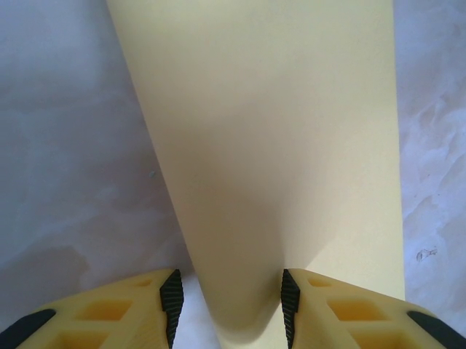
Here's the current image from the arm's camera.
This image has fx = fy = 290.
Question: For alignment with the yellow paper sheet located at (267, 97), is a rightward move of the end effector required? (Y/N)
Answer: Y

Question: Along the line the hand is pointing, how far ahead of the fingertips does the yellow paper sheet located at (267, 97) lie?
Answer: 0.8 in

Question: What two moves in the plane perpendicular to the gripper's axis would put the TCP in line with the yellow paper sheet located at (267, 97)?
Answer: right by 0.4 in; up by 2.2 in

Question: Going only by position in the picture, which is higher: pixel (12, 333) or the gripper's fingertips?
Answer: the gripper's fingertips

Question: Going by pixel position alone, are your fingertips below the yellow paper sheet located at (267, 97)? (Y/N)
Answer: Y

